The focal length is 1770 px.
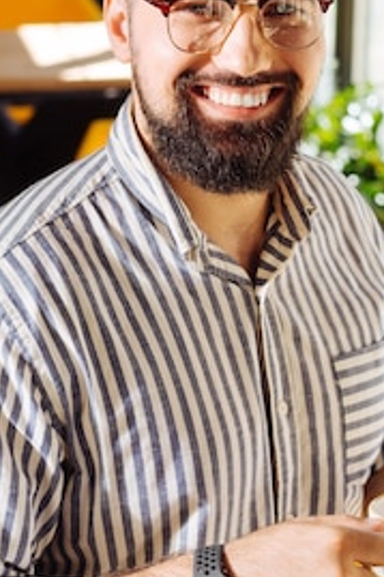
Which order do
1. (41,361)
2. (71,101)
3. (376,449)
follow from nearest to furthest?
1. (41,361)
2. (376,449)
3. (71,101)

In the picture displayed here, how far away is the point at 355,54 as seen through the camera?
260 inches

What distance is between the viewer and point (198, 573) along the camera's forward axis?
4.61ft

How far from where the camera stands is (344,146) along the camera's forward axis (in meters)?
5.66

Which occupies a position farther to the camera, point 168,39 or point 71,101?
point 71,101

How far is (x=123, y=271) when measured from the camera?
1574mm

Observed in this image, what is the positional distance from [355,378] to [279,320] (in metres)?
0.12

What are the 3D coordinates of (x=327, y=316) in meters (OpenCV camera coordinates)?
(0.13, 0.03, 1.72)

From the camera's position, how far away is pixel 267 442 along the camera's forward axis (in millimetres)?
1621

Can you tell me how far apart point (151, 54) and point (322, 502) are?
0.46 metres

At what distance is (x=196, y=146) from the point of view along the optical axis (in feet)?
5.11

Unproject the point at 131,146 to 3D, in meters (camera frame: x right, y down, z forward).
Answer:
(-0.05, -0.13, 1.61)

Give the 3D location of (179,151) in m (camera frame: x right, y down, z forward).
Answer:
(-0.01, -0.12, 1.57)

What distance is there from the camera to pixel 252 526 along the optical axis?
1613 mm

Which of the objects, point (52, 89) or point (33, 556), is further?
point (52, 89)

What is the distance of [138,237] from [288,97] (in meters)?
0.18

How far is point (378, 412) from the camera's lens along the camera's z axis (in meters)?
1.76

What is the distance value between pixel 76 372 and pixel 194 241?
166mm

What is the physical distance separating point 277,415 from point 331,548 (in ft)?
0.82

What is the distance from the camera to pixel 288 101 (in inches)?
61.8

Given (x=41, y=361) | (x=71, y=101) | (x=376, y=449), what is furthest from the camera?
(x=71, y=101)

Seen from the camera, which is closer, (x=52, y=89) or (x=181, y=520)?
(x=181, y=520)

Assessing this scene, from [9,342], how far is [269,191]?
0.30 metres
